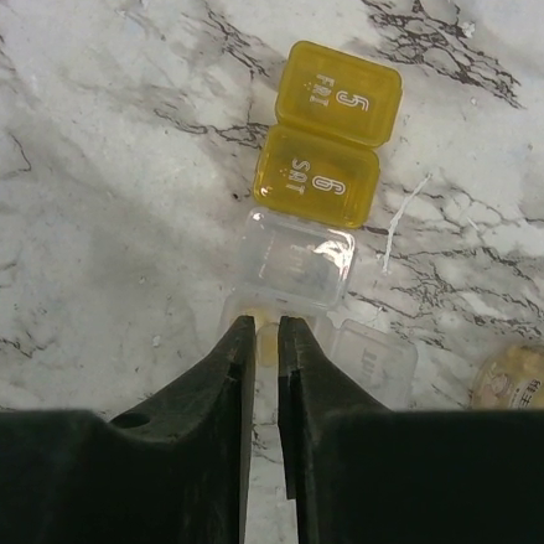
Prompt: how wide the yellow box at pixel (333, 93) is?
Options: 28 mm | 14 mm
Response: 28 mm

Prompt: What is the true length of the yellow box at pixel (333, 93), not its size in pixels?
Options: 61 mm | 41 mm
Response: 41 mm

